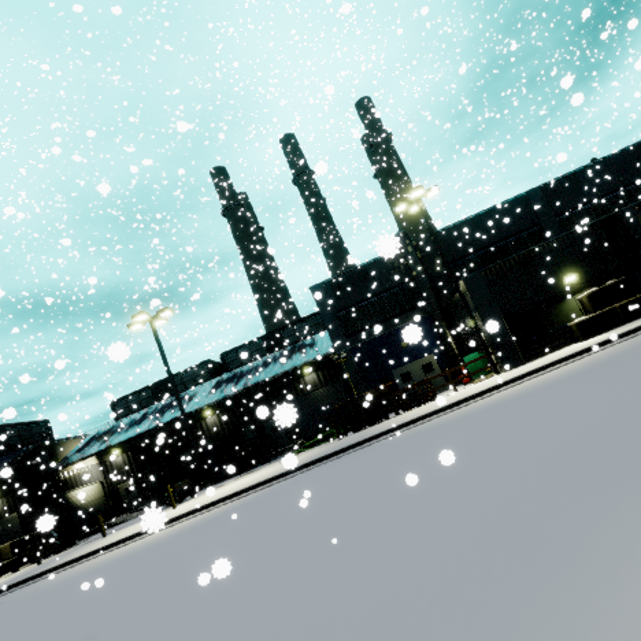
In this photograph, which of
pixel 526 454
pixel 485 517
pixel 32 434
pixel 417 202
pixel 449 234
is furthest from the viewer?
pixel 32 434

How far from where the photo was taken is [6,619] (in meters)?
11.7

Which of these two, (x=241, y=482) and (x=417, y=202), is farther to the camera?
(x=417, y=202)

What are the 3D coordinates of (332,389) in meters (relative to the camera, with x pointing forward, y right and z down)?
(37.38, 1.11, 6.01)

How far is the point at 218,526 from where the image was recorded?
1217 centimetres

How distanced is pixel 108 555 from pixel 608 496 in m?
18.0

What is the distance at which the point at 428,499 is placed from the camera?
6.19m

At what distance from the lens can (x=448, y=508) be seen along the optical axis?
5398mm

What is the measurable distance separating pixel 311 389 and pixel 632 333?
25.7 meters

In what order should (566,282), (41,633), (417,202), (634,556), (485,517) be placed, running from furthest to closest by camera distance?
(417,202), (566,282), (41,633), (485,517), (634,556)

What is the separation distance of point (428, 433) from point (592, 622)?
10870 millimetres

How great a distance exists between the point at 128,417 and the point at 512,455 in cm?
3967

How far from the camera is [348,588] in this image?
4301mm

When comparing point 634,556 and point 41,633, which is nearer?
point 634,556

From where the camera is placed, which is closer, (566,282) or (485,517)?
(485,517)

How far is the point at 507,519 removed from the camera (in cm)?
428

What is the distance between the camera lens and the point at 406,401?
21.5 m

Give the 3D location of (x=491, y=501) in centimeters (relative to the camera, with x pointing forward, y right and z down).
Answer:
(500, 202, 215)

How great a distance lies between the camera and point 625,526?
3.20 meters

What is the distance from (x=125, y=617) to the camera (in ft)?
22.7

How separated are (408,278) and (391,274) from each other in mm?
1258

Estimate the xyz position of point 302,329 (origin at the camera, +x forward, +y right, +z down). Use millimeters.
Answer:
(41630, -1615, 938)

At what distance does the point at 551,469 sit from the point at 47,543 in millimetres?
33293
